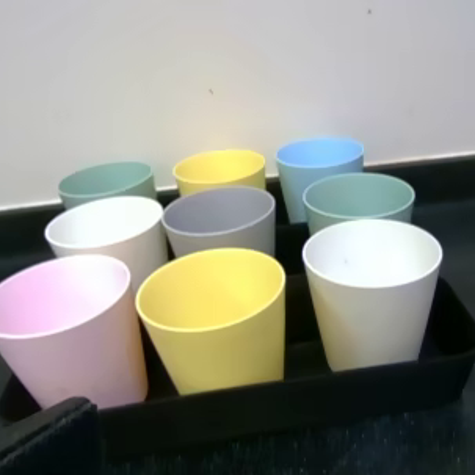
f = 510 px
Using column numbers that increase to the right, is the column of the pink cup near x=55, y=314 the bigger number compared with the white cup near x=373, y=257?
no
If you're looking at the yellow cup near x=209, y=303 in the image and want to look at the white cup near x=373, y=257 next, which way do you shift your gaze, right or left?
right
If you swept your gaze across the photo from one side edge to the other, which edge, left or right, should you start from to reach the green cup near x=348, y=196 as early as possible?
right
Which way in the image should the yellow cup near x=209, y=303 be dragged so it ends up nearer the pink cup near x=55, y=314, right or left?
left
Would swinging the camera left bring the green cup near x=348, y=196 closer to the middle of the image?
no
